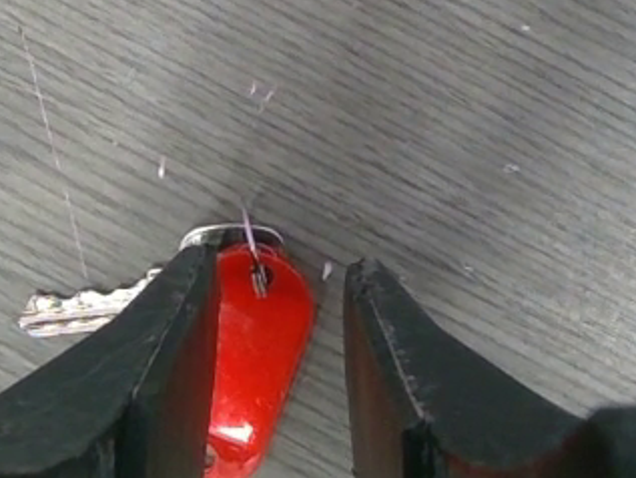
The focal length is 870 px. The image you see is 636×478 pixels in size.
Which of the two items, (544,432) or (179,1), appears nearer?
(544,432)

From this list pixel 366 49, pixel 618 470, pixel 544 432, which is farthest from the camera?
pixel 366 49

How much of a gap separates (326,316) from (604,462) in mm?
123

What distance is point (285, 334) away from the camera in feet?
0.51

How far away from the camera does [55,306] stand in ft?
0.54

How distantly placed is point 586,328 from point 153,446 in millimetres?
95

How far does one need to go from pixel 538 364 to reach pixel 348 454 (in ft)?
0.13

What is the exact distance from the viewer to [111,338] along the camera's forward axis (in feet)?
0.34

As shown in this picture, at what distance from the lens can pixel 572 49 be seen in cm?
14.2

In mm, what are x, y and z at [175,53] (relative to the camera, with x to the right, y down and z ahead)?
(-25, -33, 149)

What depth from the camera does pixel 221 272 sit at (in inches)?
6.01

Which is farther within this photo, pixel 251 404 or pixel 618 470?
pixel 251 404

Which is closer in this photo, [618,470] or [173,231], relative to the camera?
[618,470]

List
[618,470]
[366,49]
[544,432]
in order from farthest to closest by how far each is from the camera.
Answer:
[366,49] → [544,432] → [618,470]

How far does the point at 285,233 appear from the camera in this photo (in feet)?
0.51

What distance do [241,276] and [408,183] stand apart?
33 millimetres

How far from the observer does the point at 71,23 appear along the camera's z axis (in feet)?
0.49

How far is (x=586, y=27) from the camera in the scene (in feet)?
0.46

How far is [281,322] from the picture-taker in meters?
0.15

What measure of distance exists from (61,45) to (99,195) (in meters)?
0.03

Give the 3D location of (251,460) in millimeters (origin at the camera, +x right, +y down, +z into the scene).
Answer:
(-12, 40, 162)

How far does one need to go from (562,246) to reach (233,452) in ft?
0.23

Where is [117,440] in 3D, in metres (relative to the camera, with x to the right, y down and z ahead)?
(-0.017, 0.017, 0.074)
